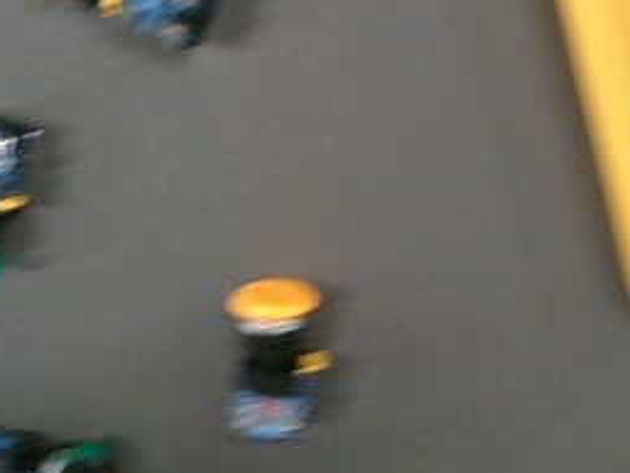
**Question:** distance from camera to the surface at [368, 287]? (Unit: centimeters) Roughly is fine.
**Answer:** around 49 centimeters

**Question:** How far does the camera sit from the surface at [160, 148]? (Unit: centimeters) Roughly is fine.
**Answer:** around 49 centimeters

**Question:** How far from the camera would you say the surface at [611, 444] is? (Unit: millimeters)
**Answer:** around 500 millimeters

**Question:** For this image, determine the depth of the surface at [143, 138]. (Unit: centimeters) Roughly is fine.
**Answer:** around 49 centimeters

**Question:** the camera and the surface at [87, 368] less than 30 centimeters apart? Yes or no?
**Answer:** no

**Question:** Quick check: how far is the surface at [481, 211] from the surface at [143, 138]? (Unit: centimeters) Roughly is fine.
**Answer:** around 17 centimeters

